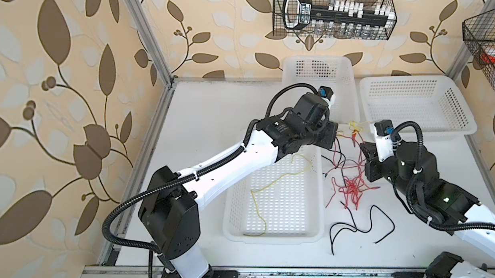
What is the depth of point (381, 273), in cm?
78.0
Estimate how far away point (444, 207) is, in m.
0.537
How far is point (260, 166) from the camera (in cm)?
54.9
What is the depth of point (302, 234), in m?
0.838
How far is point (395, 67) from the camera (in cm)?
120.3
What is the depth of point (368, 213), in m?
0.853
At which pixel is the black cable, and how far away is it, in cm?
(354, 225), 84.9 cm
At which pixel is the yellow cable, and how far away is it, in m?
(303, 171), 0.949 m
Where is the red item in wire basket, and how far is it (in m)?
(493, 60), 0.827 m
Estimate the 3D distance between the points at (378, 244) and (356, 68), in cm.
67.2
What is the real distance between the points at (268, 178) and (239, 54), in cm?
50.8
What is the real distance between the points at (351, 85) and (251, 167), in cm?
64.8
